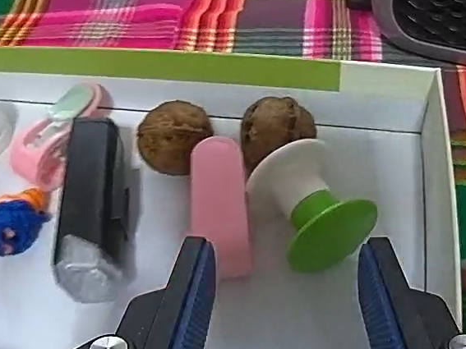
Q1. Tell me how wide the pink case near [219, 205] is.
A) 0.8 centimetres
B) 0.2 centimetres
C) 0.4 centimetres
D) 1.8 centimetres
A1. D

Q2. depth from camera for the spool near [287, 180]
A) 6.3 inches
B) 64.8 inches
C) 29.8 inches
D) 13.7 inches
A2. A

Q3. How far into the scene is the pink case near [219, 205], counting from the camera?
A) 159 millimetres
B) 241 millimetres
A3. A

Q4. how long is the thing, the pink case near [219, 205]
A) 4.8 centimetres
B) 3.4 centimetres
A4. A

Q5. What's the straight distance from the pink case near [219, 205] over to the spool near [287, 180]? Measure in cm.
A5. 2.3 centimetres

